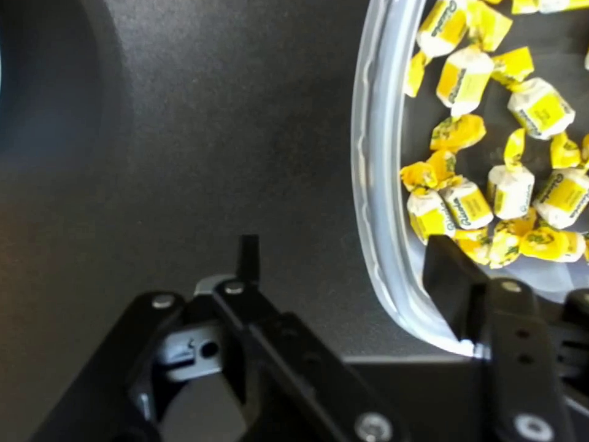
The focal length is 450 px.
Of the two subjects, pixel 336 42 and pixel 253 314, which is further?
pixel 336 42

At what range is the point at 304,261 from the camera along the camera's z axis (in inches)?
8.79

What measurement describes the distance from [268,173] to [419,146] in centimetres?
6.8

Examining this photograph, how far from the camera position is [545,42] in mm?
190

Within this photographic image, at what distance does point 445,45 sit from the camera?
181 millimetres

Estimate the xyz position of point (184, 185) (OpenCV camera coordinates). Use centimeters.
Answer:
(-5.2, -1.7, 21.0)

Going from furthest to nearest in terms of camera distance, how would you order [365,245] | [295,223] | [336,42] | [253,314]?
[295,223]
[336,42]
[365,245]
[253,314]

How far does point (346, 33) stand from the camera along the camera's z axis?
19.2 centimetres

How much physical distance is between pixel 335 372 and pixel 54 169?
0.593 ft

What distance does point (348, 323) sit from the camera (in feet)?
0.768

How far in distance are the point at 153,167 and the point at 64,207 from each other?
0.163ft

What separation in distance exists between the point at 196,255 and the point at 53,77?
0.103m

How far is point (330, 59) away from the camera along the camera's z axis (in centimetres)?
19.5

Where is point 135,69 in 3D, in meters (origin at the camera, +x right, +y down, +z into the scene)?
(-0.070, -0.066, 0.193)

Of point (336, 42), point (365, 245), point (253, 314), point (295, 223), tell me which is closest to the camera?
point (253, 314)

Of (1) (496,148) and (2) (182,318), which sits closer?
(2) (182,318)

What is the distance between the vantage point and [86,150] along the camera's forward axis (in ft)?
0.667

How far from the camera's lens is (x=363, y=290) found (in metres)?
0.228

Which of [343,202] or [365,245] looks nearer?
[365,245]

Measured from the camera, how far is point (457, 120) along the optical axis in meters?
0.197

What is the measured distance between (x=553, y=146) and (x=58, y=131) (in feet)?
0.709

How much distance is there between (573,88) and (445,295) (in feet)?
0.387

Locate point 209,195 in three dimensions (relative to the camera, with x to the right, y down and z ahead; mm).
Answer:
(-41, -12, 212)
